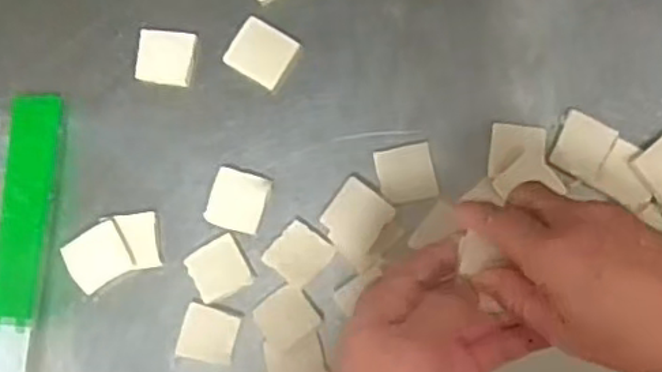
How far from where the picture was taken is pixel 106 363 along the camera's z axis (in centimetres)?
61.2

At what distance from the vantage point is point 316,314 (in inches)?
22.95

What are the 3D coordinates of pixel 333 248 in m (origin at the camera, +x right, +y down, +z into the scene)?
(0.002, 0.047, 0.588)

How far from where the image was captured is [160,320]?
607 millimetres

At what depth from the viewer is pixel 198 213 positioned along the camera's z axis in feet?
1.996

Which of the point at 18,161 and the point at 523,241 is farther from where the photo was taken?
the point at 18,161

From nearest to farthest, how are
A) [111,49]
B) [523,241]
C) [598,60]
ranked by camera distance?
[523,241] < [598,60] < [111,49]

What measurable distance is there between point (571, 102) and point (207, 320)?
1.055ft

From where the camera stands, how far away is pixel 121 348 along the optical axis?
0.610m

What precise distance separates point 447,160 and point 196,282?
0.214 m

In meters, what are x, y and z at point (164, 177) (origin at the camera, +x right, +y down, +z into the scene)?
(-0.130, -0.006, 0.616)

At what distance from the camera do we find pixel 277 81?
2.023 ft

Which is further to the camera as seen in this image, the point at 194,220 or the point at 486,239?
the point at 194,220

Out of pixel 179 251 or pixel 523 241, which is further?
pixel 179 251

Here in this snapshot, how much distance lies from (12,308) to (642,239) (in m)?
0.443

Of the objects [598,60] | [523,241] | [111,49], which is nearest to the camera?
[523,241]

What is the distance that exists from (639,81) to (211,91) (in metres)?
0.328

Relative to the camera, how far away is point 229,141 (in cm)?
61.7

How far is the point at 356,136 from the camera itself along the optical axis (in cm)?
60.2

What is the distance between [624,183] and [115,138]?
39.1 cm

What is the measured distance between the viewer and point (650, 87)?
1.897ft

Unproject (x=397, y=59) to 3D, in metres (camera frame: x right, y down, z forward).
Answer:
(0.051, -0.098, 0.607)

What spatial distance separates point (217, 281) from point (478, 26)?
0.281m
